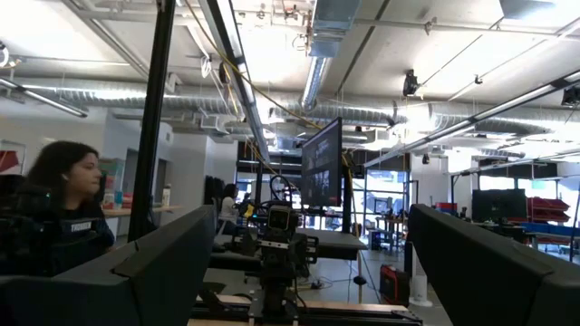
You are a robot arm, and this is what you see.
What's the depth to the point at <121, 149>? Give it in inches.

187.5 in

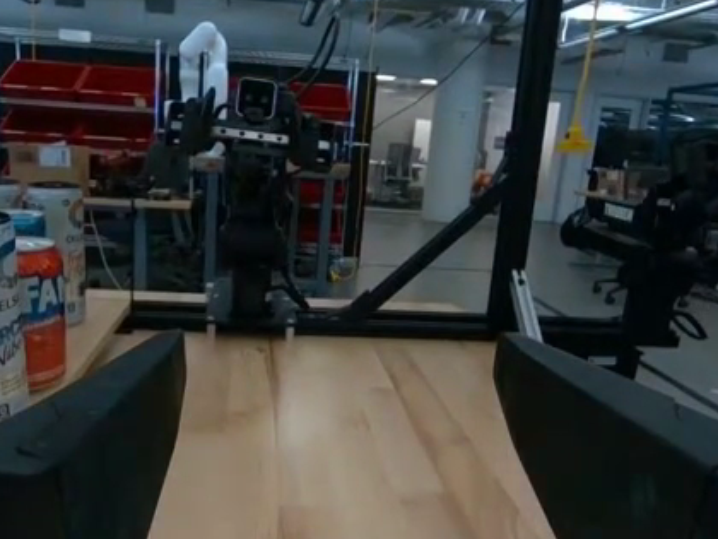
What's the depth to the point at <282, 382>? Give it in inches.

24.3 in

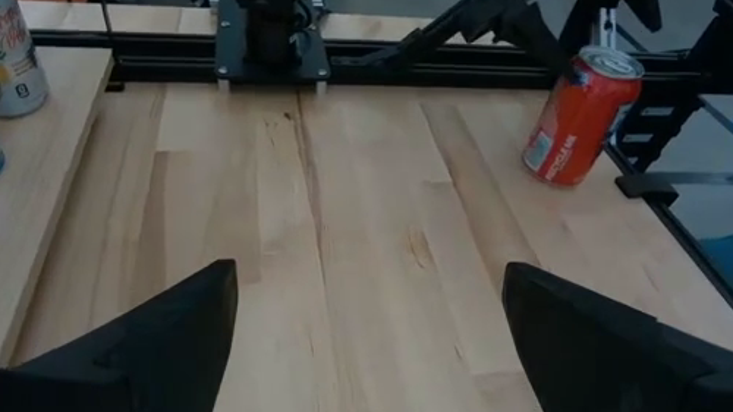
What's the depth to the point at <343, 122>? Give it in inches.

19.8 in

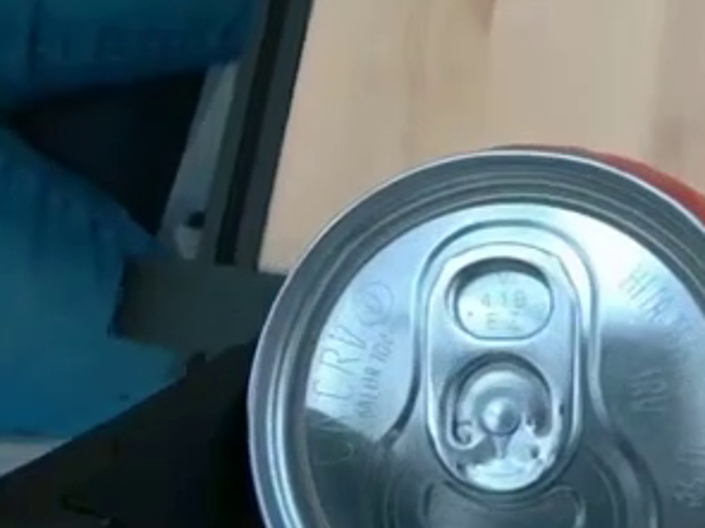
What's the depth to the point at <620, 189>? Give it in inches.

3.0 in

